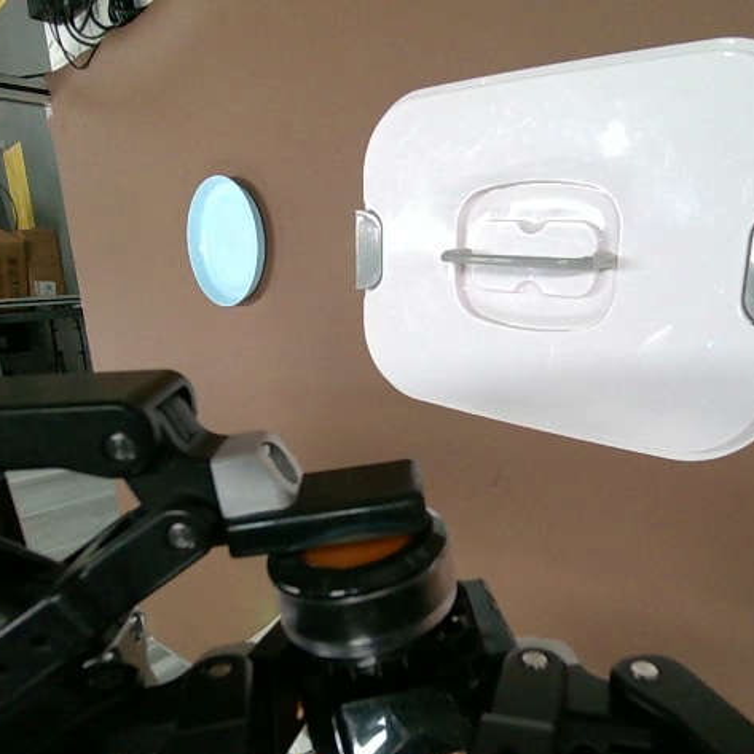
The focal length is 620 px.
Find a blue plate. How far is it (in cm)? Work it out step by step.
Pixel: (227, 238)
Edge pixels: (226, 177), (226, 305)
Apparent size = 305 - 177 = 128 px
True size ~ 18.3 cm
Depth = focal length * true size / apparent size = 620 * 18.3 / 128 = 88.6 cm
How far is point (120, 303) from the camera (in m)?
1.192
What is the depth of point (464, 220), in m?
0.449
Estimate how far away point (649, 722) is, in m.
0.095
